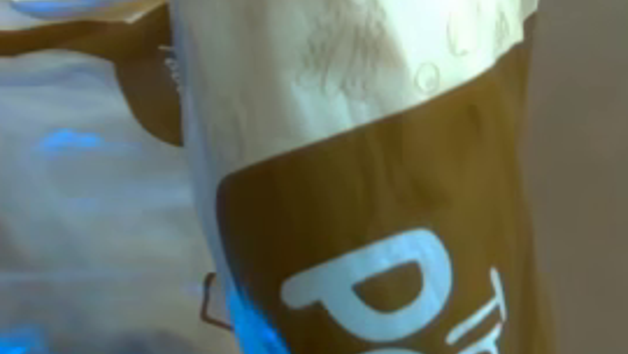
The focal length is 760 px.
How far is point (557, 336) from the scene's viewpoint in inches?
7.18

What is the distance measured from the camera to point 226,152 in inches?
2.46

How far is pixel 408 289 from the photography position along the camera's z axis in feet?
0.203

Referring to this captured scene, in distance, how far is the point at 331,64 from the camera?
0.059 meters

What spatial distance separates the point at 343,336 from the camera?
0.204 ft

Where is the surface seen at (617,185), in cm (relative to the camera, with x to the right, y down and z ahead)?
(7.3, 0.2, 17.2)

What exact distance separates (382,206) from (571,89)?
0.126m

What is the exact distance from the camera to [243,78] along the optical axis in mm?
61

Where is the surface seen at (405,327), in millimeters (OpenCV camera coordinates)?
(8, 12, 62)

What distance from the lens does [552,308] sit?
18.1 centimetres

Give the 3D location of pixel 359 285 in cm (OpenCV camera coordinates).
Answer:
(0.4, 0.9, 6.1)

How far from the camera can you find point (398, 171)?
60 mm

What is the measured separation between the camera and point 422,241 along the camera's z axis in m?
0.061
